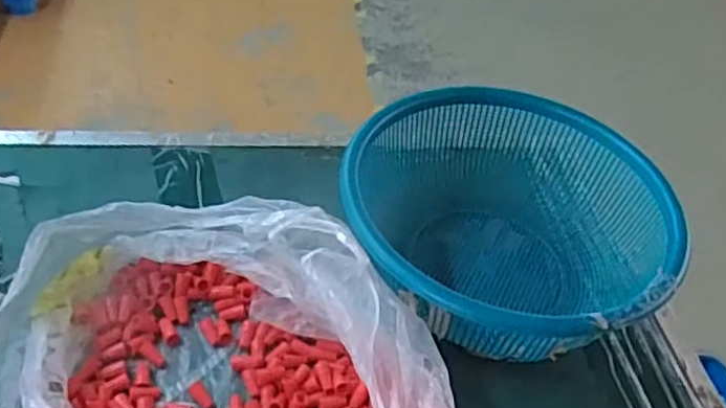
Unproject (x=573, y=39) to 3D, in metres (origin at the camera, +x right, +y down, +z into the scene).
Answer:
(0.662, -0.519, 2.189)

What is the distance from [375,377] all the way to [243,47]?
1.948 m

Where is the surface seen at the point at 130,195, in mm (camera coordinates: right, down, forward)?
(-227, -9, 679)

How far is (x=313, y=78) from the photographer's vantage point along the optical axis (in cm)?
217.5

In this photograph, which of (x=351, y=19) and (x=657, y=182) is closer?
(x=657, y=182)

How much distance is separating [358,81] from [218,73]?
43.6 cm

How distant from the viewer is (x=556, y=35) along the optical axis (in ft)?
7.300

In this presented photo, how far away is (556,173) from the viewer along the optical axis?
69.5cm

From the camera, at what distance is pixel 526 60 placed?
88.26 inches

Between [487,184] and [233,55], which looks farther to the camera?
[233,55]

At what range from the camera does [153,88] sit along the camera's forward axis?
6.665ft

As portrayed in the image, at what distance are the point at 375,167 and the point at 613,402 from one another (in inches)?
11.29

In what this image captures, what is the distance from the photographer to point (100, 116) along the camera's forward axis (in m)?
1.898

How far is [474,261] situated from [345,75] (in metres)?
1.617

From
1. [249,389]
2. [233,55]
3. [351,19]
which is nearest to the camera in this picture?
[249,389]

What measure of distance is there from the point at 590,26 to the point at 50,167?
188.3cm

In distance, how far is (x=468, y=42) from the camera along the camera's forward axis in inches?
92.37

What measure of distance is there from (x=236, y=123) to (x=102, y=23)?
67.5cm

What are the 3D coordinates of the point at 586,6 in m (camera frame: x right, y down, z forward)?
(0.705, -0.624, 2.198)

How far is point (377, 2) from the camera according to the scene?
8.650 ft

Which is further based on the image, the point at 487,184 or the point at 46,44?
the point at 46,44

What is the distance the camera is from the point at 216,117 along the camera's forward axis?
1933mm

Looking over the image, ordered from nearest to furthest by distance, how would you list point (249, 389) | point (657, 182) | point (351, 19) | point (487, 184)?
point (249, 389) < point (657, 182) < point (487, 184) < point (351, 19)
